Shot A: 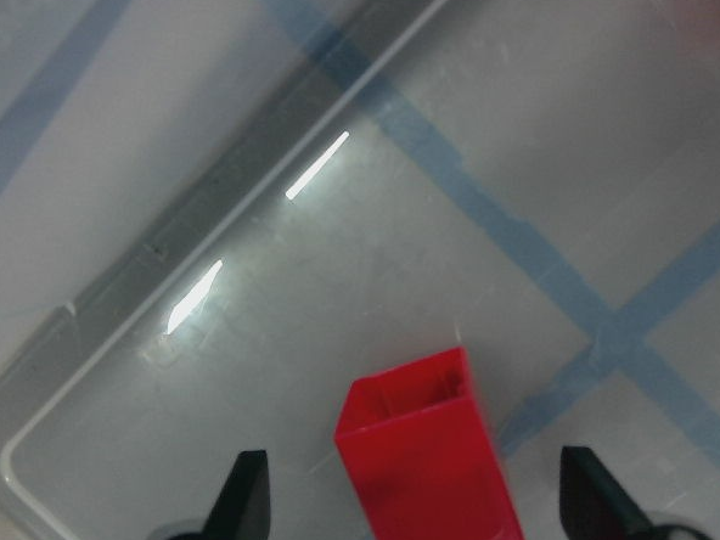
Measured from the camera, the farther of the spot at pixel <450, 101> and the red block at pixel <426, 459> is the spot at pixel <450, 101>.
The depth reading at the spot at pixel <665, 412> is 14.5 cm.
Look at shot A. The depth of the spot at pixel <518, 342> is 14.6 cm.
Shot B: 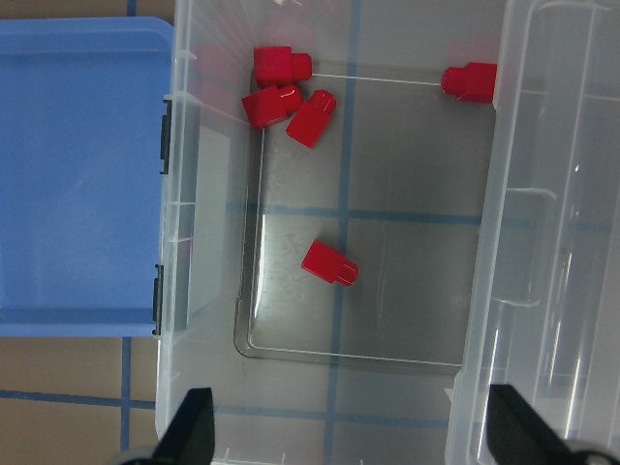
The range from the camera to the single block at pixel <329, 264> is 45.8 cm.
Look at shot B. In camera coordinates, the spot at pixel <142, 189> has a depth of 48.9 cm.
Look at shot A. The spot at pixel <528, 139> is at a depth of 13.6 cm.
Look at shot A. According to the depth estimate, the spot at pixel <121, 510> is 17.1 cm from the camera.
